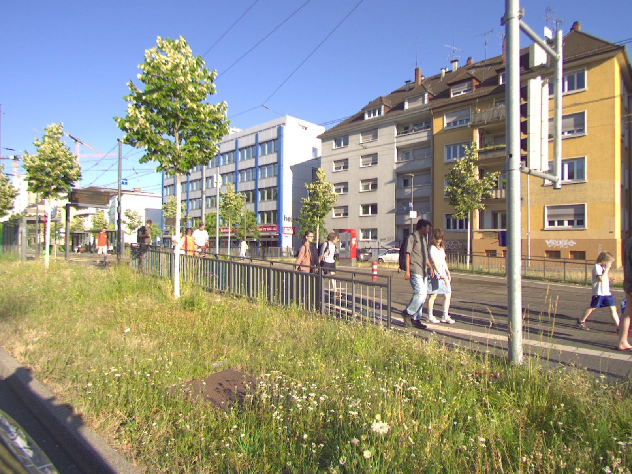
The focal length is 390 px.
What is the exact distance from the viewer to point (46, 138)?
49.2 ft

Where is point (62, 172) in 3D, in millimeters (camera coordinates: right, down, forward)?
(-9394, -2330, 14847)

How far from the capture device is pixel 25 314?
7.52 m

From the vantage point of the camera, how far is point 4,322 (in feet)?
22.2

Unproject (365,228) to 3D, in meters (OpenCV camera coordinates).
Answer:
(5.66, -0.89, 44.64)

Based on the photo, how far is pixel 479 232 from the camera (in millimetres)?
33253

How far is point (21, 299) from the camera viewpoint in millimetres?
9169

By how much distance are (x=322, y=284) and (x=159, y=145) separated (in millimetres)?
3953

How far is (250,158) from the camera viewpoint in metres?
60.0

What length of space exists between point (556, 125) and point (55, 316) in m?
8.93

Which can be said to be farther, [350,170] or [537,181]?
[350,170]

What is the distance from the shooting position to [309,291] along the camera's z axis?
7.21 metres

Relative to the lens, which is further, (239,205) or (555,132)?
(239,205)

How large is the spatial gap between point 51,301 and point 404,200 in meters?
37.4

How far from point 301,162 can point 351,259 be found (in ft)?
126

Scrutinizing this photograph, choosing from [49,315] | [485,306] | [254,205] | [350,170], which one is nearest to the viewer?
[49,315]

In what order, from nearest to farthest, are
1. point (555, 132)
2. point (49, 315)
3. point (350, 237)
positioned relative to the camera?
point (555, 132) < point (49, 315) < point (350, 237)

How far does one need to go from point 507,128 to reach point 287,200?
51.5 meters

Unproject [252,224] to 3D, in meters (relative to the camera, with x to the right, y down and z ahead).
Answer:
(-8.23, -1.58, 51.67)

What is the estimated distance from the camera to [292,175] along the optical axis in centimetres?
5633

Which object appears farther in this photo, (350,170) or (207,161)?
(350,170)

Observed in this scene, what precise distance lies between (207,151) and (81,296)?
4.52 meters

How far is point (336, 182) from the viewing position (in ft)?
157
